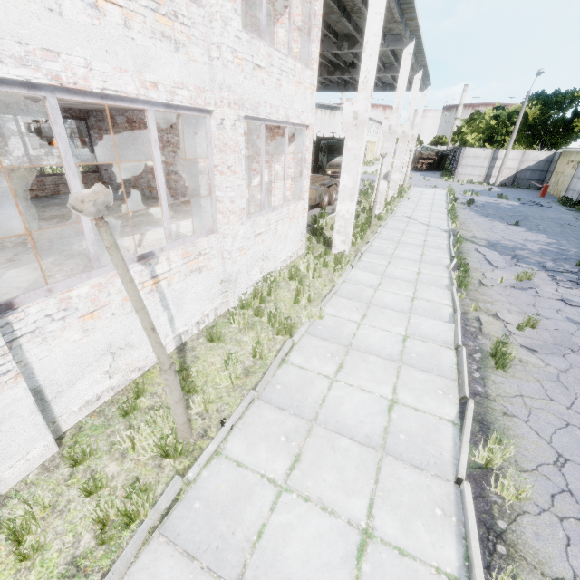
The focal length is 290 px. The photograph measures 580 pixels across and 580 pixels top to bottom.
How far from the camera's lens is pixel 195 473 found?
138 inches

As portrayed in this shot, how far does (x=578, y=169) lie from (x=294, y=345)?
32.4m

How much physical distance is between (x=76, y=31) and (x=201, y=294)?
13.4ft

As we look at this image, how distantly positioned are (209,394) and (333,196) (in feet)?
54.2

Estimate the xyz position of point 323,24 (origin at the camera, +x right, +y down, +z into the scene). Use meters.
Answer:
(1.44, -11.25, 12.31)

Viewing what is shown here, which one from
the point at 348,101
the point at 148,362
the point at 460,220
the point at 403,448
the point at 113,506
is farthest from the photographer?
the point at 460,220

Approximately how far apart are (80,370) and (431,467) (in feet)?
16.1

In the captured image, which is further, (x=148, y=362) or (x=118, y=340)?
(x=148, y=362)

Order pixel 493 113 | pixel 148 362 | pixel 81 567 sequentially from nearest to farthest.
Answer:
1. pixel 81 567
2. pixel 148 362
3. pixel 493 113

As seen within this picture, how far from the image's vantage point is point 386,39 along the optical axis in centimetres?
1317

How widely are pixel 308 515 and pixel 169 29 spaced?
6.44 metres

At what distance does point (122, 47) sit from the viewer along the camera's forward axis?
3512mm

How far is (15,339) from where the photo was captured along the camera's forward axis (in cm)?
323

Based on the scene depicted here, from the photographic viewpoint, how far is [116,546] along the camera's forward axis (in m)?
2.93

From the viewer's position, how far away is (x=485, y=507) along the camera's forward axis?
3.39 m

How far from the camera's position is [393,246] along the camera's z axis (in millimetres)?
11820

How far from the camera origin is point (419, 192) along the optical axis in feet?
84.2

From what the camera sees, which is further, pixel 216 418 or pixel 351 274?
pixel 351 274

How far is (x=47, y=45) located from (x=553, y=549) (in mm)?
7335

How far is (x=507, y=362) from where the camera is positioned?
5.53 metres

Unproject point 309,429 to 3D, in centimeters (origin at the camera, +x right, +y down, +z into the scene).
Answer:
(28, 202, 421)

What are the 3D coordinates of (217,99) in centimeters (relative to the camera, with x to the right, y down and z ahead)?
(-124, -329, 501)

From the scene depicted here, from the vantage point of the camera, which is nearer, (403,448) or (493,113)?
(403,448)
